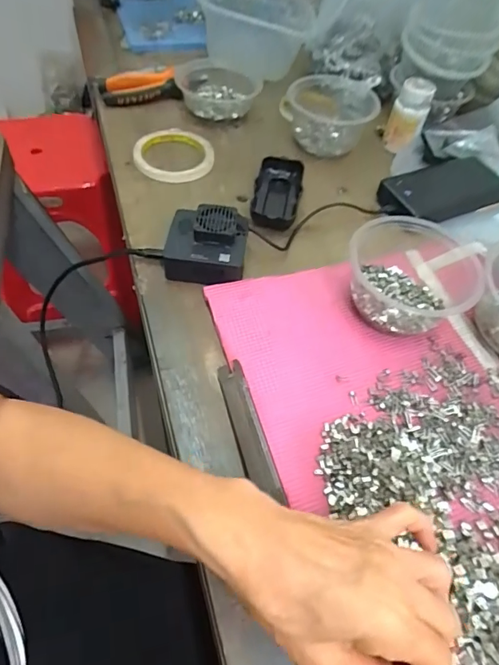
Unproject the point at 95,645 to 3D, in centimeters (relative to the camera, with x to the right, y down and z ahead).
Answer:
(-16.1, 32.7, 46.8)

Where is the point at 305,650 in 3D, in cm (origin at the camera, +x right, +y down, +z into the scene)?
(2.7, 15.6, 22.0)

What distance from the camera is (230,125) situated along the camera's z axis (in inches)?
23.55

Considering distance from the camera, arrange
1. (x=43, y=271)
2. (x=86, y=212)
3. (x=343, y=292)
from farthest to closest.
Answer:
1. (x=86, y=212)
2. (x=43, y=271)
3. (x=343, y=292)

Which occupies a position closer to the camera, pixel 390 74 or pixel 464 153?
pixel 464 153

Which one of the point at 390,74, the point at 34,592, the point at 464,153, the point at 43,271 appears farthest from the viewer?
the point at 43,271

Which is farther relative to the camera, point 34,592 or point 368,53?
point 368,53

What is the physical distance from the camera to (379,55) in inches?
26.17

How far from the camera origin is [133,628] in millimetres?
478

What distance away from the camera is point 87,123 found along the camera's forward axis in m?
0.96

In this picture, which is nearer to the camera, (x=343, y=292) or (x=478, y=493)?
(x=478, y=493)

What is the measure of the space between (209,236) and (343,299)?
0.463 feet

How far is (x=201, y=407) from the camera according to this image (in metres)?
0.37

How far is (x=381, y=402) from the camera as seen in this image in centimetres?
36.9

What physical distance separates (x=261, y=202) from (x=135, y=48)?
0.41 metres

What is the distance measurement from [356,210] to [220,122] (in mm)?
231

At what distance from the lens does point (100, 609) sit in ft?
1.57

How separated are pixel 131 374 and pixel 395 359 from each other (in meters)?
0.84

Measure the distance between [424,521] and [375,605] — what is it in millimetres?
78

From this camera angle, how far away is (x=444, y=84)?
1.907 ft

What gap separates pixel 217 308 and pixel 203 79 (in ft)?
1.30

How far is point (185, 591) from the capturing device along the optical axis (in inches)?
19.51

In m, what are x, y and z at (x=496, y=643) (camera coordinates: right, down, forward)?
(0.153, 0.192, 0.276)
